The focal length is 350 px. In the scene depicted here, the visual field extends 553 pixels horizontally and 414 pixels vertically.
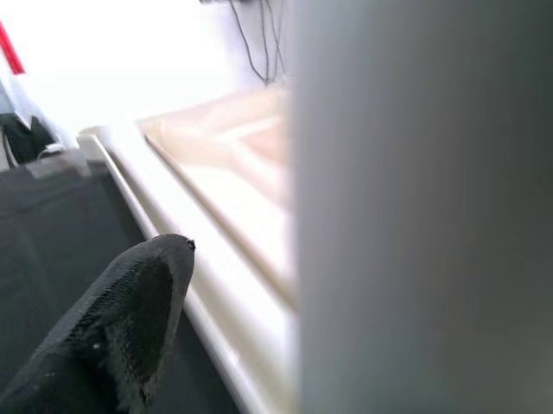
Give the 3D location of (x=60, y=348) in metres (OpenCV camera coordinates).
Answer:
(-0.039, 0.026, 0.063)

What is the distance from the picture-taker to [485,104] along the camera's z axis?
125 mm

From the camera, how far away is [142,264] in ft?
0.248

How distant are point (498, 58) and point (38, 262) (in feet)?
1.177

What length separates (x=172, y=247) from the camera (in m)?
0.090

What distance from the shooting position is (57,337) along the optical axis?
3.01 inches

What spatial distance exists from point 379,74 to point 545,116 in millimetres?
62

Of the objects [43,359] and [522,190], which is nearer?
[43,359]

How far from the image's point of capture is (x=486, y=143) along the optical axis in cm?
12.7

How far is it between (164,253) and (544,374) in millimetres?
143

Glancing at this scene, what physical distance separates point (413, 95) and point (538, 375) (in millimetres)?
115

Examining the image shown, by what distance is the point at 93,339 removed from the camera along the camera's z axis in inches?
2.43

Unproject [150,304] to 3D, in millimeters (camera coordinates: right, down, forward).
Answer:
(-26, 21, 71)

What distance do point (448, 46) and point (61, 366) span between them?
0.498ft

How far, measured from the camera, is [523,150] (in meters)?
0.122

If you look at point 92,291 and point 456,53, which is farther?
point 456,53

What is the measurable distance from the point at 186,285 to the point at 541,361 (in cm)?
13.6

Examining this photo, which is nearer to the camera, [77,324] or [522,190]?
[77,324]

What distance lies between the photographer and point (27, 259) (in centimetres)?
31.2

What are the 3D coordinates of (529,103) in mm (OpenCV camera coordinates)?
(88, -36, 121)

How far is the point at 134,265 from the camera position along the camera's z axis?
0.076m
